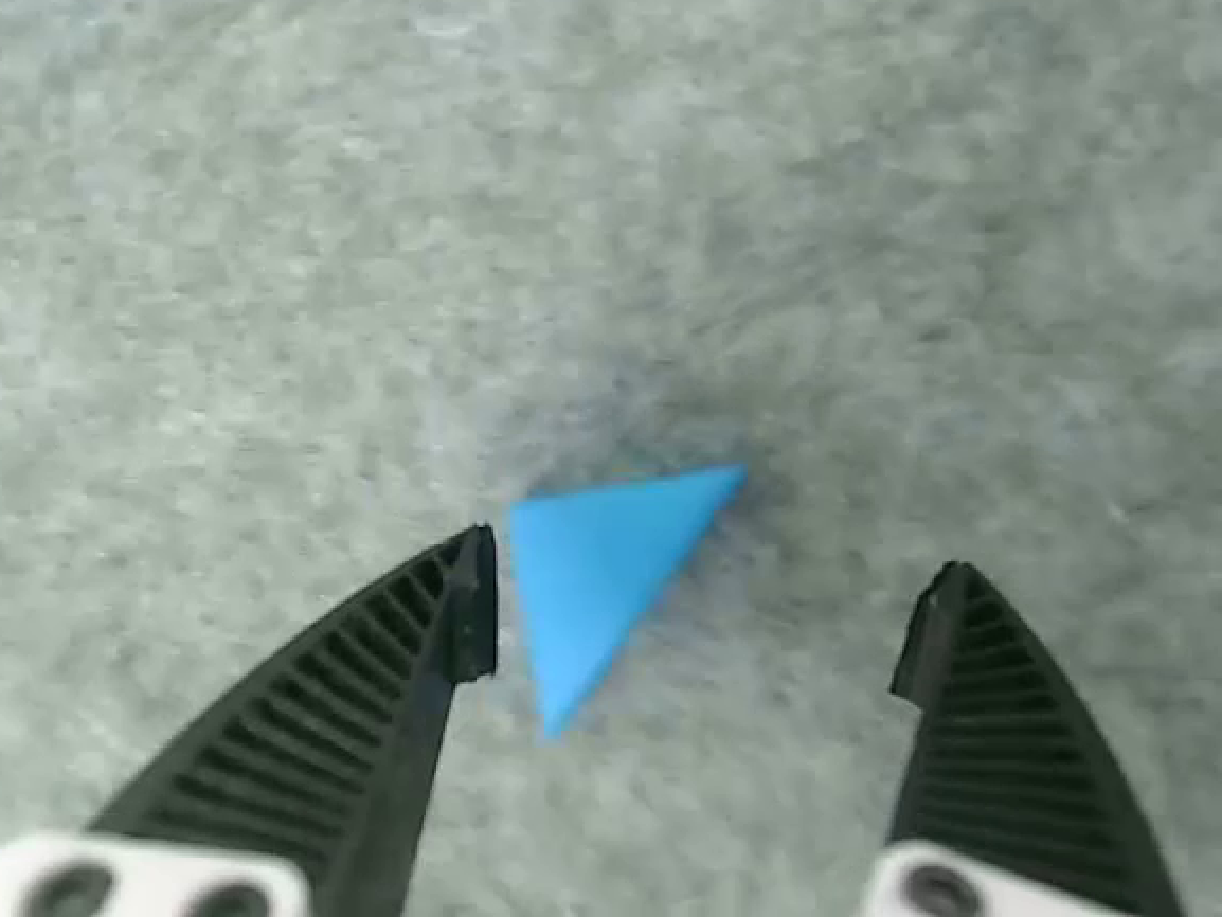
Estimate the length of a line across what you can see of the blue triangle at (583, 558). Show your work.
True span ≈ 2.3 cm
Opposite edges: (512, 508), (649, 605)
Apparent span = sqrt((649 - 512)^2 + (605 - 508)^2) = 168 px
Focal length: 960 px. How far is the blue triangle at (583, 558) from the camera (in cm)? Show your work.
Distance = focal length * true span / apparent span = 960 * 2.3 / 168 = 13.1 cm
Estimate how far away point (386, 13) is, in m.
0.16
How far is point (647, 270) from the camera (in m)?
0.14
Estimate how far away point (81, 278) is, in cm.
17.2
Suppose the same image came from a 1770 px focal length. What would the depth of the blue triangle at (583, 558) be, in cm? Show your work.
Distance = focal length * true span / apparent span = 1770 * 2.3 / 168 = 24.2 cm
